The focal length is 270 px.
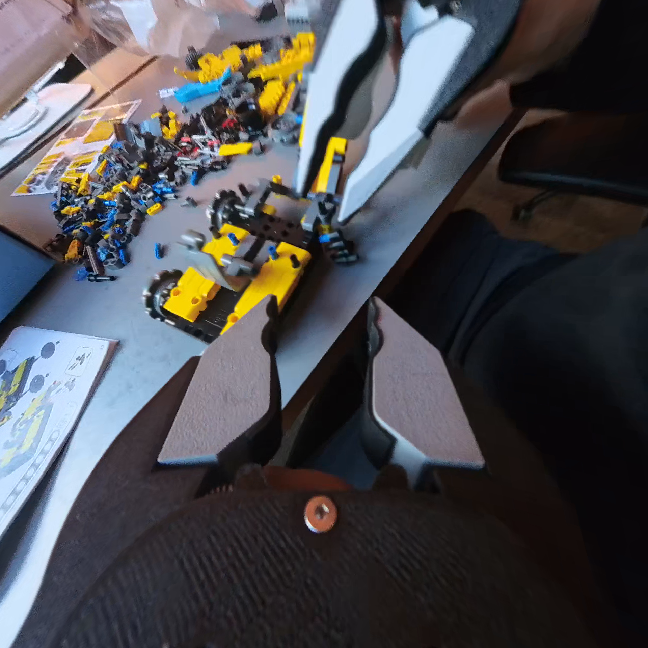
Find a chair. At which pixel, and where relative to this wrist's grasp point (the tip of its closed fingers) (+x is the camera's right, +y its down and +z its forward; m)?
(578, 164), offset (0.218, -0.121, 0.080)

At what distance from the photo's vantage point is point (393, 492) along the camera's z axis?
0.173 ft

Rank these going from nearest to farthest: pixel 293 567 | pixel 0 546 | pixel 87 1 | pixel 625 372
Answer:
pixel 293 567 → pixel 625 372 → pixel 0 546 → pixel 87 1

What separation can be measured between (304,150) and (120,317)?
0.663 ft

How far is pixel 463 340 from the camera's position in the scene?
0.777 ft

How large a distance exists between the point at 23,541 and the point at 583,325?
34.4 cm

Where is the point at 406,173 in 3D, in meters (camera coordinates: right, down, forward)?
(0.069, -0.126, 0.228)

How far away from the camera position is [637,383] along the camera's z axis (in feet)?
0.342

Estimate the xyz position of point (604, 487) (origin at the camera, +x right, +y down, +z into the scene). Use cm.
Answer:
(10.5, 6.1, 10.2)

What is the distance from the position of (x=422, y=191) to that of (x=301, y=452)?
21.8 cm

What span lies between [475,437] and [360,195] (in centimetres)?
14.5

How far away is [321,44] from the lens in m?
0.151

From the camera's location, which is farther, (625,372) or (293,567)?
(625,372)

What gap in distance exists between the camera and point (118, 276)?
255mm

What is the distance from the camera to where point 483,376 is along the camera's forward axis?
17.7cm

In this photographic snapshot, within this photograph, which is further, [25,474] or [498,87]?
[498,87]

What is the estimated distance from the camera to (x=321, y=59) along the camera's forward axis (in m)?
0.154

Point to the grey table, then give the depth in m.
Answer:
(133,326), 0.226 m

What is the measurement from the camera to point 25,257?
251 millimetres

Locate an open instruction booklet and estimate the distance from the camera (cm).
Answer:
(42, 393), 21.5 cm
